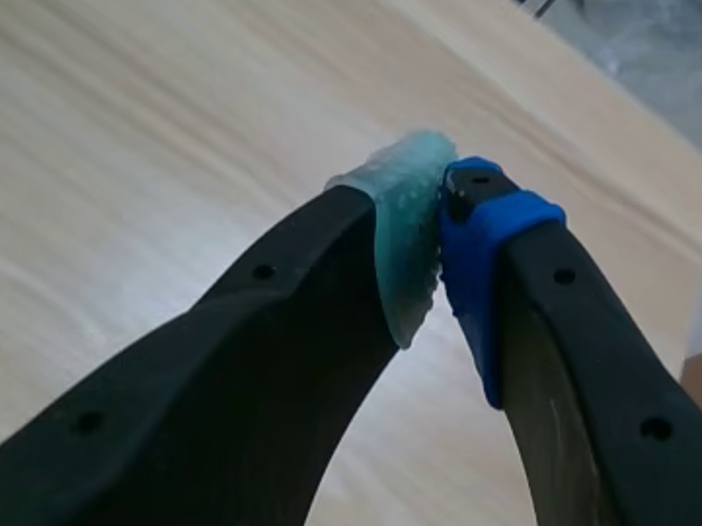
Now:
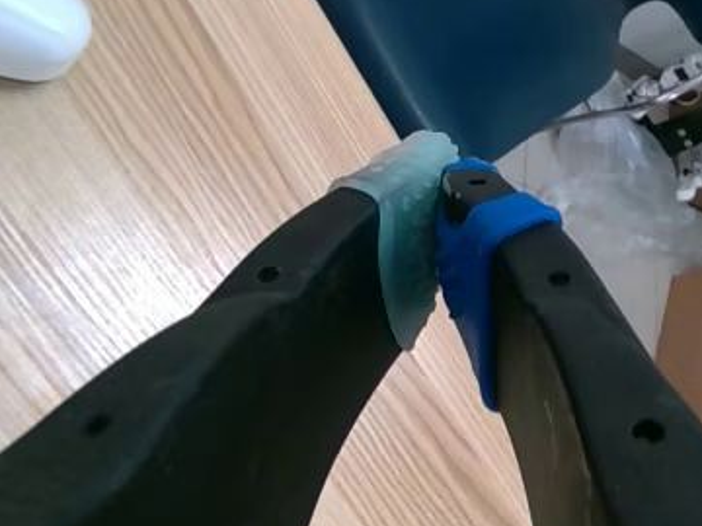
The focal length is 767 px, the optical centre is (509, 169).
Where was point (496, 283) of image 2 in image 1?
on the gripper
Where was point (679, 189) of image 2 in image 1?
out of view
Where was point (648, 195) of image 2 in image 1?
[691, 28]
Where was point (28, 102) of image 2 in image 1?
out of view
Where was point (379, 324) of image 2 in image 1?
on the gripper
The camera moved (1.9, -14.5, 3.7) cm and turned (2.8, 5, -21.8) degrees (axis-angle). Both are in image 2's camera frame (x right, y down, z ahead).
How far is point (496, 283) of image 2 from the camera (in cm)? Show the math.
Same point in image 1: it moves with the camera, so can't triangulate
Depth ≈ 10.2 cm
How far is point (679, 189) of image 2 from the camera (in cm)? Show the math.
Same point in image 1: out of view, so can't triangulate
Depth ≈ 178.3 cm
